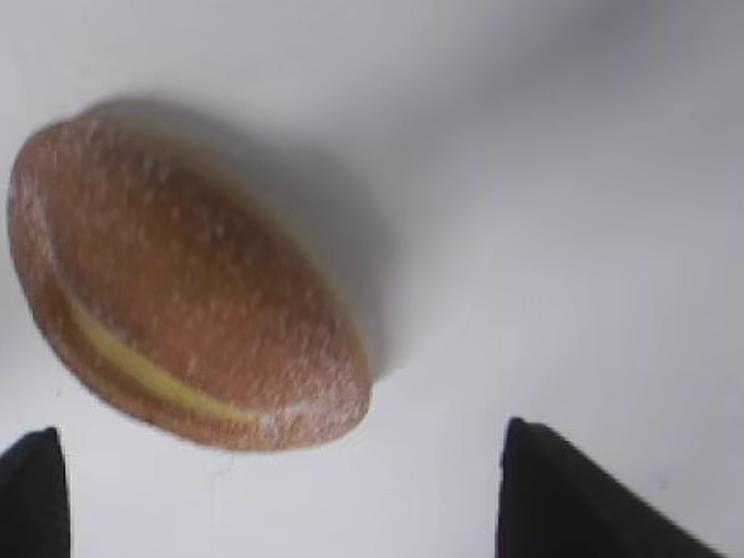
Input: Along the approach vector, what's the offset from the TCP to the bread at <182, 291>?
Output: 7 cm ahead.
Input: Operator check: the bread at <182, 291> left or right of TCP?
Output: Left, as far as I can tell.
